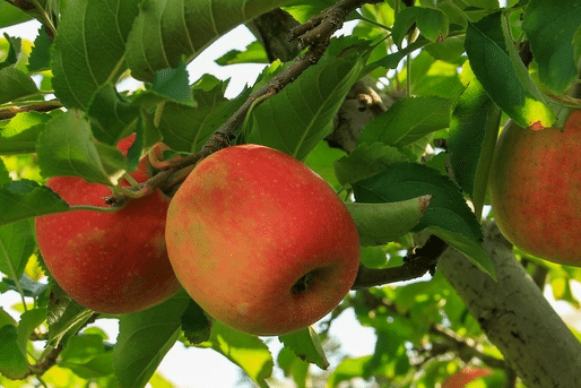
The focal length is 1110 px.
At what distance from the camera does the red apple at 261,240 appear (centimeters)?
45.7 cm.
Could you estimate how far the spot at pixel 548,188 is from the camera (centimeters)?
56.0 cm.
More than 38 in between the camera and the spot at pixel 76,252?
No.
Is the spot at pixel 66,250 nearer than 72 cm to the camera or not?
Yes.
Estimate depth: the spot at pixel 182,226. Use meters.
0.469 m.
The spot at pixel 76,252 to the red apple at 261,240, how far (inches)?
3.8 in.
